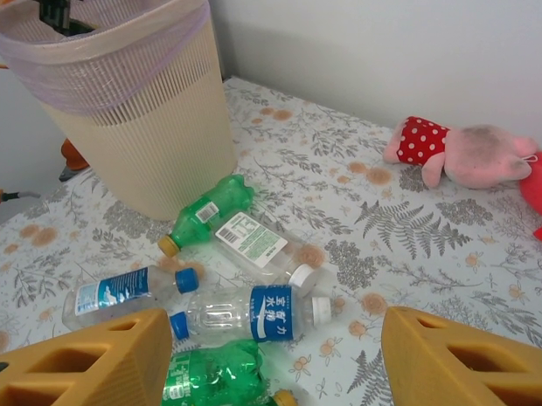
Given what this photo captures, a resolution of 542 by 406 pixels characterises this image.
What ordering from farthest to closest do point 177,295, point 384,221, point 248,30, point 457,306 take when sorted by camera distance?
point 248,30, point 384,221, point 177,295, point 457,306

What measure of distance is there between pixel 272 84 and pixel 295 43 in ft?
0.49

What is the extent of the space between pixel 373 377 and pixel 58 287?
1.479ft

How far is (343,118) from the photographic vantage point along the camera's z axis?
69.5 centimetres

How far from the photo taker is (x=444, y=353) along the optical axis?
67mm

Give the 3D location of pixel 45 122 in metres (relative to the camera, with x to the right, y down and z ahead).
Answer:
(-0.443, -0.158, 0.673)

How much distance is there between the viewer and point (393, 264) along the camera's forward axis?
0.46 meters

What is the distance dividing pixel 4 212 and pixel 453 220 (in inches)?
31.95

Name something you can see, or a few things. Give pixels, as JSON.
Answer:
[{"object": "clear bottle", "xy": [256, 313]}]

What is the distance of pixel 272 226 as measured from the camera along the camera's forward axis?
53.1 cm

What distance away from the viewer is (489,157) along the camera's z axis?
0.47 metres

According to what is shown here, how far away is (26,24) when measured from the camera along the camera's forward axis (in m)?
0.46

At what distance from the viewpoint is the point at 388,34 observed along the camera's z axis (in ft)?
1.93

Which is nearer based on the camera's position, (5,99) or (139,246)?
(139,246)

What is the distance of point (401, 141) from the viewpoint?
54.6cm

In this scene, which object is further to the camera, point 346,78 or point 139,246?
point 346,78

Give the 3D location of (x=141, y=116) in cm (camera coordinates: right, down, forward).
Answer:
(-15.7, -10.5, 41.6)

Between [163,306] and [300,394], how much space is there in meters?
0.20
